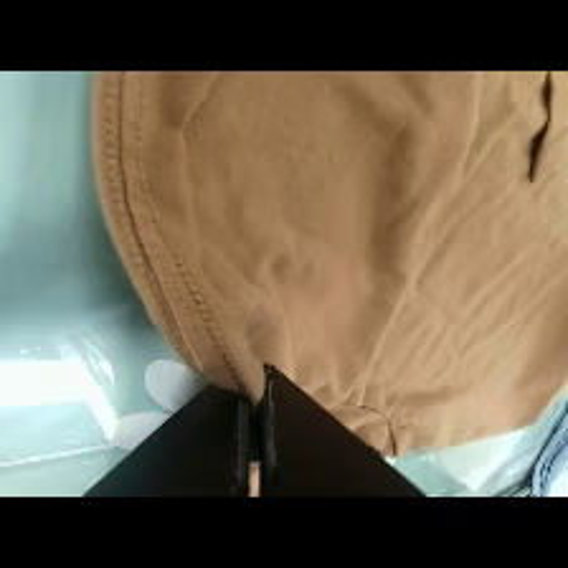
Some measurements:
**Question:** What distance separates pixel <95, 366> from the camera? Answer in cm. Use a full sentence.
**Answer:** Pixel <95, 366> has a depth from the camera of 16.6 cm.

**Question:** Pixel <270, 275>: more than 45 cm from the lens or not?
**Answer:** No

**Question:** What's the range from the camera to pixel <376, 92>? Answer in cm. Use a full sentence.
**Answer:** From the lens, pixel <376, 92> is about 18.8 cm away.

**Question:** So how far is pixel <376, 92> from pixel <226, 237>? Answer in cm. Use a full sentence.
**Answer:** Pixel <226, 237> lies at a distance from pixel <376, 92> of about 6.5 cm.

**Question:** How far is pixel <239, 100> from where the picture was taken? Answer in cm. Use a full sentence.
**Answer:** The depth at pixel <239, 100> is 15.8 cm.

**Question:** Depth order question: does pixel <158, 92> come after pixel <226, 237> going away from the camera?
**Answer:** No

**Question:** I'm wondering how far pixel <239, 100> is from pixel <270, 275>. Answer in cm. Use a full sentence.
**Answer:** Going straight from pixel <270, 275> to pixel <239, 100> covers 6.1 cm.

